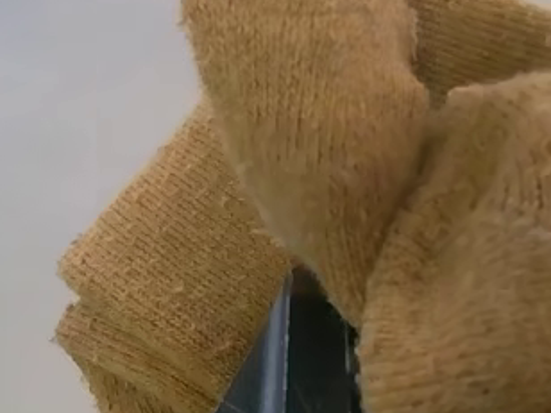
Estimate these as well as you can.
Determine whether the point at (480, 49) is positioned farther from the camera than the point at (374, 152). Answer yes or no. Yes.
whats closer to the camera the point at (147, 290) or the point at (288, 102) The point at (288, 102).
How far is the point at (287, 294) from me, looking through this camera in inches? Approximately 3.1 in.
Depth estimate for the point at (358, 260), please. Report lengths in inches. Approximately 2.6 in.
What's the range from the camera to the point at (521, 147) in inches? Approximately 2.4 in.
